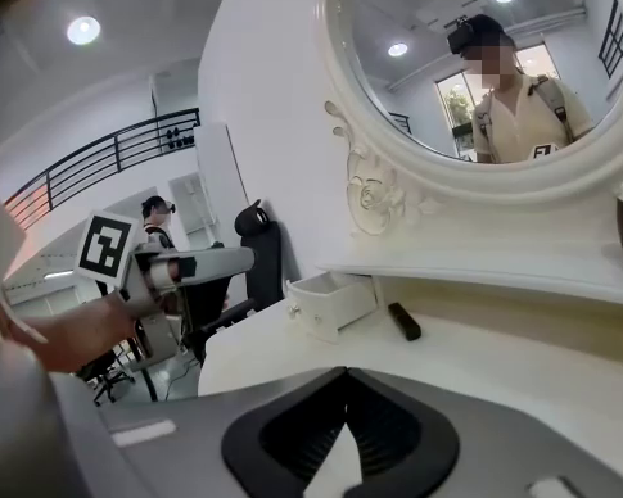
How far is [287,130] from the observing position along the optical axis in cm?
65.7

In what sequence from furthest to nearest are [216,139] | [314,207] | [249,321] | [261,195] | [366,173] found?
1. [216,139]
2. [261,195]
3. [314,207]
4. [249,321]
5. [366,173]

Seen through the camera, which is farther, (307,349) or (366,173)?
(366,173)

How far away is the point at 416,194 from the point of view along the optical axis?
0.946ft

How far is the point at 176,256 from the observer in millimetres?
178

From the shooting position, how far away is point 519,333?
12.9cm

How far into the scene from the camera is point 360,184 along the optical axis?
390 millimetres

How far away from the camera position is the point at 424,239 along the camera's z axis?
0.971 feet

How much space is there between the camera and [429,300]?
270 mm

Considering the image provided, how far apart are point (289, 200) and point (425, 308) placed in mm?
692

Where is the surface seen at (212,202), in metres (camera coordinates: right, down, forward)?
(-0.722, -0.348, 1.387)

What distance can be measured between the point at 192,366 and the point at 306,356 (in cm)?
236.5

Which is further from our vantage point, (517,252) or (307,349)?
(307,349)

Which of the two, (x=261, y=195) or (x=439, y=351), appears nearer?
(x=439, y=351)

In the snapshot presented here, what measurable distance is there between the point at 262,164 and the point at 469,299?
3.373 feet

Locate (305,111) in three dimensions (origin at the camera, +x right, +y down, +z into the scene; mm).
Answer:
(-31, -407, 528)

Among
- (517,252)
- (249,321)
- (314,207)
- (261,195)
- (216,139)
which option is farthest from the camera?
(216,139)

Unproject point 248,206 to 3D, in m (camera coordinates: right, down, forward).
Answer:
(-0.481, -0.330, 1.488)

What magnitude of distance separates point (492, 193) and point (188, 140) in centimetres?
422.0

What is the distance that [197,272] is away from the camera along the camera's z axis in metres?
0.181

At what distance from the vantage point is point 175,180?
9.660ft

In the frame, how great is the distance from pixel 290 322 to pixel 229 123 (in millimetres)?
1586

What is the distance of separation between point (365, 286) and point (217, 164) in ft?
4.990
